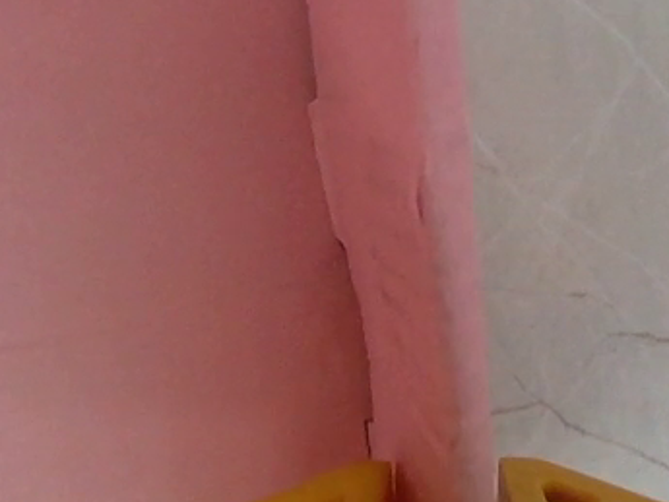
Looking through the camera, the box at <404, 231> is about 7 centimeters away.
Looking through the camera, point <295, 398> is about 11 centimeters away.
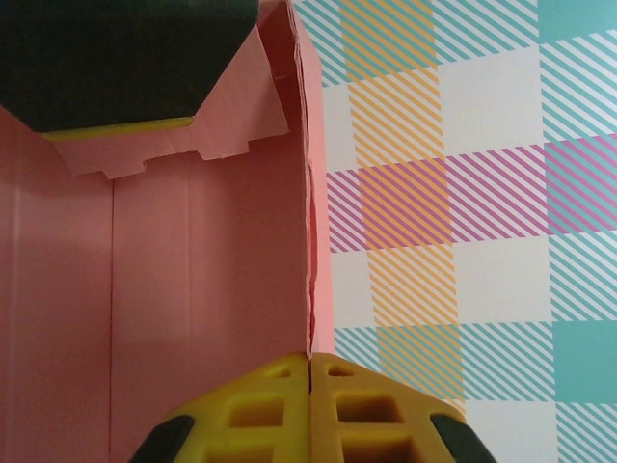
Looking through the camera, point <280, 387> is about 7 centimeters away.
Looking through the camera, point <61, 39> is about 7 centimeters away.
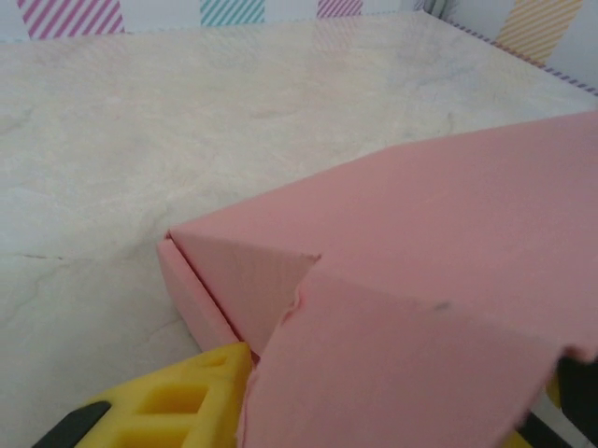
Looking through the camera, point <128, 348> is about 15 centimeters away.
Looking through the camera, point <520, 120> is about 37 centimeters away.
